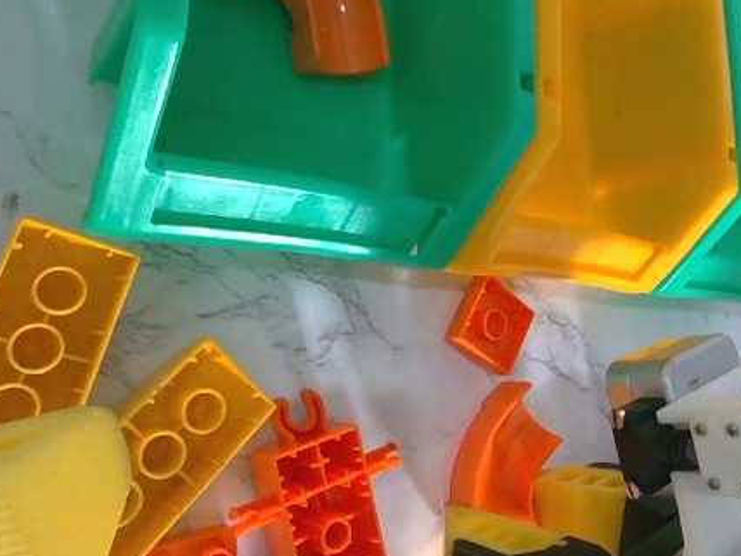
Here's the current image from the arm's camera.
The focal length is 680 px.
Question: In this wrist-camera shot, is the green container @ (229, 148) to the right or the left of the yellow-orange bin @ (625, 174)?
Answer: left

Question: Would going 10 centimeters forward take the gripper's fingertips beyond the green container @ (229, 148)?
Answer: no

